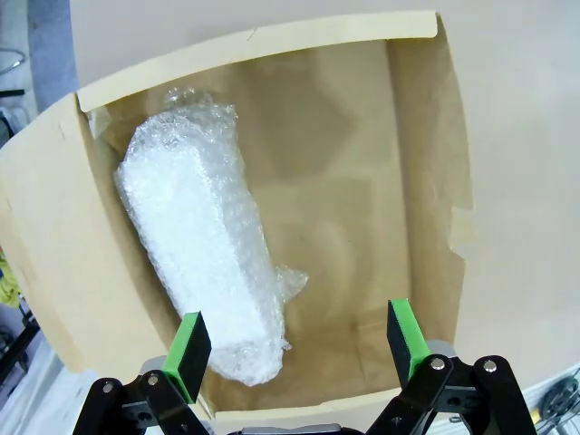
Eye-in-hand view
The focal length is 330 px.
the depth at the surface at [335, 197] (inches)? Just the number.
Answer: 9.5
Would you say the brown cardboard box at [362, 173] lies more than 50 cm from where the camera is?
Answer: No.
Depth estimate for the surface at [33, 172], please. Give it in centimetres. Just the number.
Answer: 16.4
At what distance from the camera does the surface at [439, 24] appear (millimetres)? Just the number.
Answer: 123
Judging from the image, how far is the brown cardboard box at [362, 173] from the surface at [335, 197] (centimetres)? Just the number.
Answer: 2.6
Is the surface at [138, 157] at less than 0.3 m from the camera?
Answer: Yes.
